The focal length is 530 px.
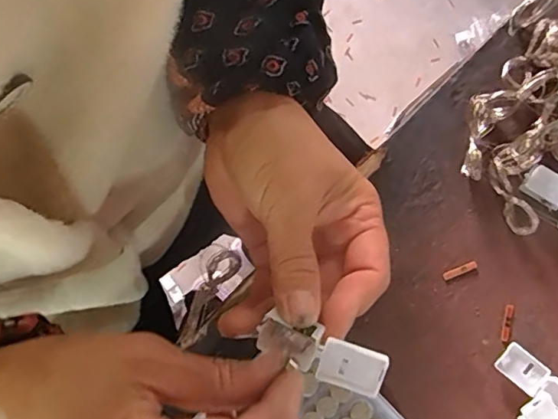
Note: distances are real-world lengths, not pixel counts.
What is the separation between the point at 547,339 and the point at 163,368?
0.236 m

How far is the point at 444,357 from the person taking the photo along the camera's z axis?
0.317 metres

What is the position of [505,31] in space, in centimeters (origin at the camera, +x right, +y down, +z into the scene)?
(15.2, -12.0, 33.9)

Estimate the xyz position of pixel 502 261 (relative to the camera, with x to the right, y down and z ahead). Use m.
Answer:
(0.141, 0.033, 0.322)

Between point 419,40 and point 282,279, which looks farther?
point 419,40

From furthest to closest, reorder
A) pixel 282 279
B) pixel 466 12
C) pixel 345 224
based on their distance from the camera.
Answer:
pixel 466 12 > pixel 345 224 > pixel 282 279

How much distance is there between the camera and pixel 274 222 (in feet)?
0.776

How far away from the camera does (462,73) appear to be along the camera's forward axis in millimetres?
341

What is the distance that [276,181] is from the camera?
0.238m

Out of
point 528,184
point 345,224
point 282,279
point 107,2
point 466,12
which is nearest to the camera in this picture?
point 107,2

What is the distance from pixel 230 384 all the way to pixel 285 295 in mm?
41

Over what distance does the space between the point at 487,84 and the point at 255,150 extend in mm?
182

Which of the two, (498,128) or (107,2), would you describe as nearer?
(107,2)

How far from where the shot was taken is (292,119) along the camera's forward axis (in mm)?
259

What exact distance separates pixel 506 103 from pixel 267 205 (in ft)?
0.611

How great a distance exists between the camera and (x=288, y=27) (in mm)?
265

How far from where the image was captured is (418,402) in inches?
12.43

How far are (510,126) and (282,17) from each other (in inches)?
6.77

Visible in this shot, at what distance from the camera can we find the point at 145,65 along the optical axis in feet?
0.730

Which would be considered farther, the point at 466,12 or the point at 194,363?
the point at 466,12

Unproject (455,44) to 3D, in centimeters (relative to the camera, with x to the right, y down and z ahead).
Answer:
(37.5, -35.2, 108.3)

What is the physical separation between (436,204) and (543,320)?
97mm

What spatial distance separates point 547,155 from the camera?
318 millimetres
